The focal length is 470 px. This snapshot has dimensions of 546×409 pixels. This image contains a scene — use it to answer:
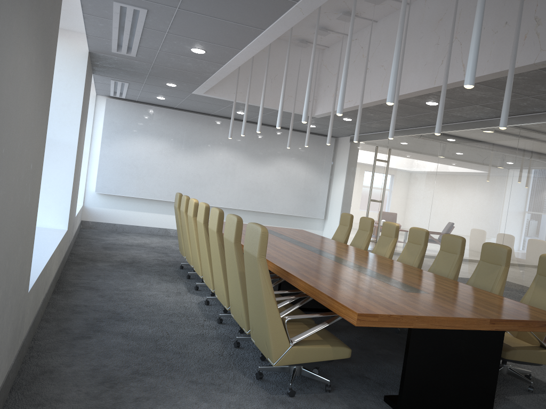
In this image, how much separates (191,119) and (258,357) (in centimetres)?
922

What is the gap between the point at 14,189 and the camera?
277 cm

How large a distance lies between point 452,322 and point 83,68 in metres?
6.62

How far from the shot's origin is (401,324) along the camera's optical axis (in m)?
3.64

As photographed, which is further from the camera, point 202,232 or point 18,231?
point 202,232

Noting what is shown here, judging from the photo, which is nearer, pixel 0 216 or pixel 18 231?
pixel 0 216

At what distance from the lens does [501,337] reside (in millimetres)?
4238

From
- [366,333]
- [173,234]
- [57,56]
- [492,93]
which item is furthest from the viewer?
[173,234]

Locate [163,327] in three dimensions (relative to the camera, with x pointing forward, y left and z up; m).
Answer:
(5.35, 1.23, -1.39)

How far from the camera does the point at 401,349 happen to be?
225 inches

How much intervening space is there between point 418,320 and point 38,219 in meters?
6.22

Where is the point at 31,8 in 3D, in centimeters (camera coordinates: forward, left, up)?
(263, 134, 109)

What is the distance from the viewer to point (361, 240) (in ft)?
29.3

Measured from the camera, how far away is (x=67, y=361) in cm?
411

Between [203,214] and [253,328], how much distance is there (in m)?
2.18

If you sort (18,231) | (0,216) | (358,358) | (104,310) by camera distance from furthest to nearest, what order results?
1. (104,310)
2. (358,358)
3. (18,231)
4. (0,216)

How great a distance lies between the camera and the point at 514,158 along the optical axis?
806 cm

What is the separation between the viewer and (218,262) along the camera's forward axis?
5.45m

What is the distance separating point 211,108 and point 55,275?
268 inches

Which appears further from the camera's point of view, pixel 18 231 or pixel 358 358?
pixel 358 358

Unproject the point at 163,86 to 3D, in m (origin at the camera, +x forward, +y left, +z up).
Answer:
(9.81, 2.27, 2.45)

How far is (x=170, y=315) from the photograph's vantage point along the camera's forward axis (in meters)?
5.85

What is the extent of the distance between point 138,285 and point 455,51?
566cm
